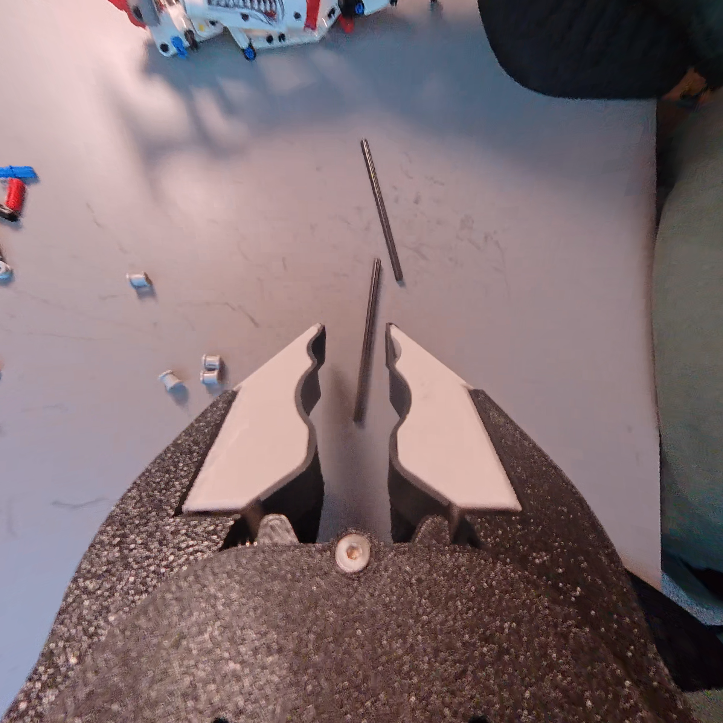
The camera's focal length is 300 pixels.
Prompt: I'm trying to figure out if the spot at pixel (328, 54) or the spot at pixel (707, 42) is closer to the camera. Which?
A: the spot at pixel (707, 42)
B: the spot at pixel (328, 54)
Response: B

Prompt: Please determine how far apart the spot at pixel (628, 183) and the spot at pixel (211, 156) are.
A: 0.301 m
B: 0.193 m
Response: A

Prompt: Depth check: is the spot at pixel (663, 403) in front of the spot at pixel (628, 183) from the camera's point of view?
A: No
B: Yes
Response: B

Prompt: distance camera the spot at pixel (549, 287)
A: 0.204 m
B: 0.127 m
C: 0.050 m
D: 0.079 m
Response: A

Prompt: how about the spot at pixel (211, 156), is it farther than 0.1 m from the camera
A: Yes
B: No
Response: A

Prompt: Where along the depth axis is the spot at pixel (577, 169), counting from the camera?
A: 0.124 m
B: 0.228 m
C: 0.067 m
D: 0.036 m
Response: B

